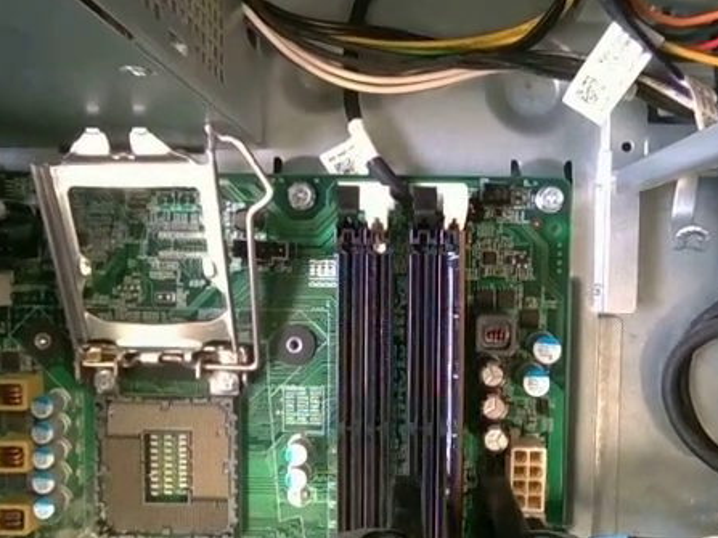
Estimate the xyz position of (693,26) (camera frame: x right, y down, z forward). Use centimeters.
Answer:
(8.5, -6.2, 15.7)

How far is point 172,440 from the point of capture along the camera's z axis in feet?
0.622

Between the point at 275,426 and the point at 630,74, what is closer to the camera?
the point at 630,74

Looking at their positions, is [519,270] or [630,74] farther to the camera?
[519,270]

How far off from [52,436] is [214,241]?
77 mm

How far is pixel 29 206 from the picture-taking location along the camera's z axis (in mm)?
193

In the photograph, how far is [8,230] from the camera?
0.193 metres

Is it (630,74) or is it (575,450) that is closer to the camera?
(630,74)

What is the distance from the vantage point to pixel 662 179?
0.507ft

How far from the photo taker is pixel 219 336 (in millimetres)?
184

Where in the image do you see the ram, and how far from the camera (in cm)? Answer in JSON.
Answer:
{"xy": [450, 391], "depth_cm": 16.9}

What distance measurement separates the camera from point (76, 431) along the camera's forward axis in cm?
19.3

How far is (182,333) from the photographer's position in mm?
183

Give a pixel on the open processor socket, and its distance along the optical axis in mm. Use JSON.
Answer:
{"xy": [166, 461], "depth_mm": 190}

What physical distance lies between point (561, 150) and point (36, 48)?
0.463ft

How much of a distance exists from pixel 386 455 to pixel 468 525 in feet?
0.099

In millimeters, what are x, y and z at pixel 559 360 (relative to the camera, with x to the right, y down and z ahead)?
(59, 27, 182)

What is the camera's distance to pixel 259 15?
0.576 ft

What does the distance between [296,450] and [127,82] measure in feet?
0.354
